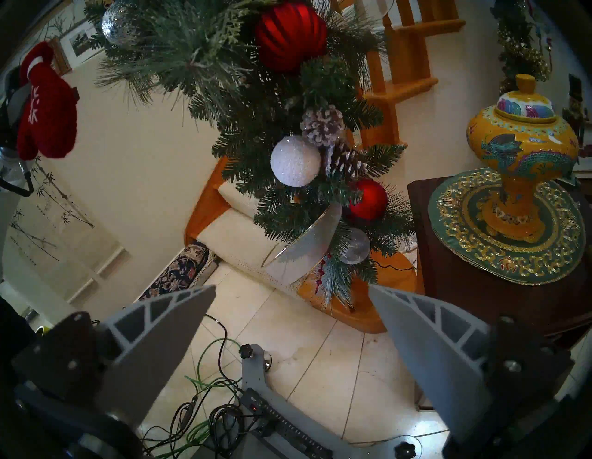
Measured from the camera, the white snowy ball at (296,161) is 0.28 meters away.
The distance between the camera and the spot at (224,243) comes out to 1.49 meters.
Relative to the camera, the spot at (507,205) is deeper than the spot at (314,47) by 0.06 meters.
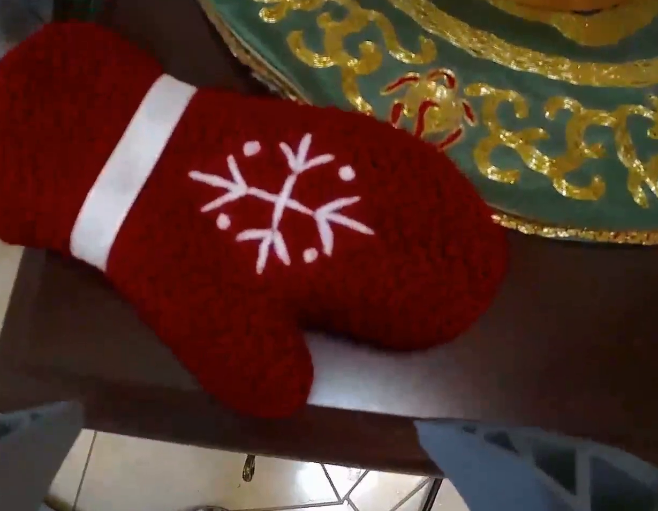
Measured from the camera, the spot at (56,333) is 0.12 meters away.
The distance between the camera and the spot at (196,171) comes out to 0.11 meters.
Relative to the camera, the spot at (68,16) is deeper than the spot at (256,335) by 0.18 meters.
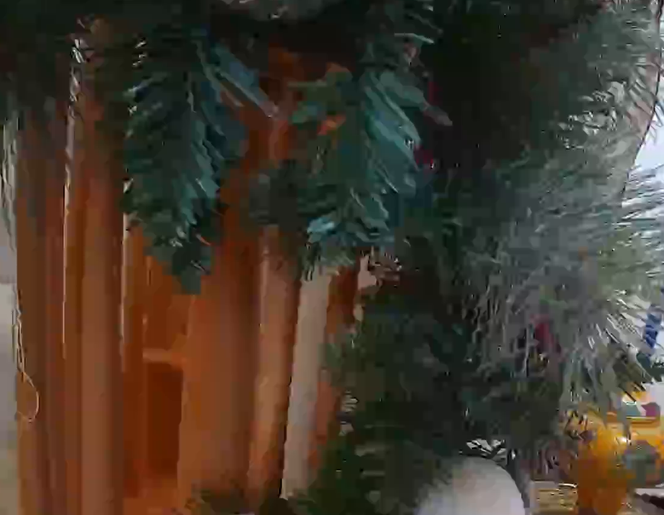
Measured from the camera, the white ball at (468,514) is 0.31 meters away.
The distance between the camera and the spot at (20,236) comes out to 0.41 meters.
